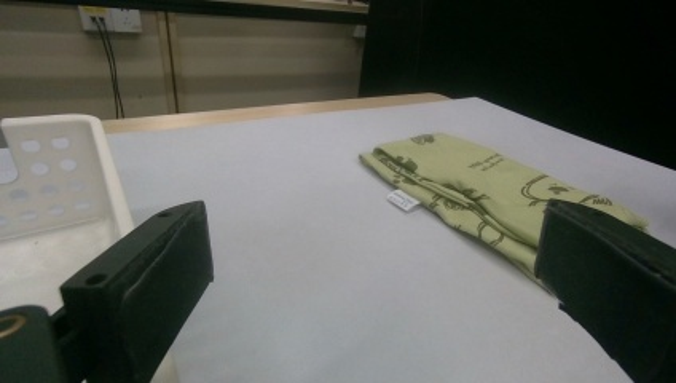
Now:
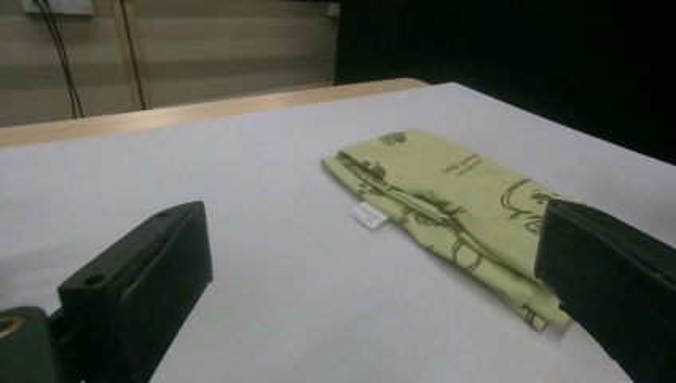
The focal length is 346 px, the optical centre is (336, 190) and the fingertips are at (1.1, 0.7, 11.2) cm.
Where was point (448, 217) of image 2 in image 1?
[474, 203]
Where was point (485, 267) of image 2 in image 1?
[507, 242]
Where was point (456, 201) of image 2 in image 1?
[481, 190]
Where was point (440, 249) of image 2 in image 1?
[467, 228]
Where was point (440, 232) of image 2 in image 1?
[467, 214]
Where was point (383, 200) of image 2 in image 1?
[415, 188]
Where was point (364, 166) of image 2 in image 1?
[397, 161]
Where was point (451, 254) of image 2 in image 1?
[477, 232]
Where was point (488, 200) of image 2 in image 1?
[510, 190]
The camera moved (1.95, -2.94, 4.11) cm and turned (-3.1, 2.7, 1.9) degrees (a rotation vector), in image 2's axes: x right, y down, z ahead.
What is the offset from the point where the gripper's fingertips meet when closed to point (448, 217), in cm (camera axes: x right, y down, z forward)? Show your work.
In image 1: (474, 203)
Lens distortion: small
With the camera's turn undone = (474, 203) rotated by (3.1, -2.7, -1.9) degrees = (455, 180)
Disparity in y = 180 - 217 = -37 px
Pixels from centre = 180 - 190 = -10 px
Depth = (focal length * move down - pixels from centre * move ahead) / disparity = (346 * (-2.94) - (-10) * 4.11) / (-37) = (-1017.24 - (-41.1)) / (-37) = -976.14 / (-37) = 26.4 cm
Right of the camera = (x - centre x) * depth / focal length = (448 - 336) * 26.4 / 346 = 8.5 cm
Down from the camera = (y - centre y) * depth / focal length = (217 - 190) * 26.4 / 346 = 2.1 cm
Offset = (right, down, depth) - fingertips = (8.5, 2.1, 26.4) - (1.1, 0.7, 11.2) = (7.4, 1.4, 15.2) cm
Is that point where the fingertips would close? no
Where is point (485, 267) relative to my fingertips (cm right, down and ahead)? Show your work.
In image 1: (507, 242)
Lens distortion: small
With the camera's turn undone = (507, 242) rotated by (3.1, -2.7, -1.9) degrees = (487, 217)
Disparity in y = 217 - 267 = -50 px
Pixels from centre = 217 - 190 = 27 px
Depth = (focal length * move down - pixels from centre * move ahead) / disparity = (346 * (-2.94) - 27 * 4.11) / (-50) = (-1017.24 - 110.97) / (-50) = -1128.21 / (-50) = 22.6 cm
Right of the camera = (x - centre x) * depth / focal length = (485 - 336) * 22.6 / 346 = 9.7 cm
Down from the camera = (y - centre y) * depth / focal length = (267 - 190) * 22.6 / 346 = 5.0 cm
Offset = (right, down, depth) - fingertips = (9.7, 5.0, 22.6) - (1.1, 0.7, 11.2) = (8.6, 4.3, 11.4) cm
Is that point where the fingertips would close? no
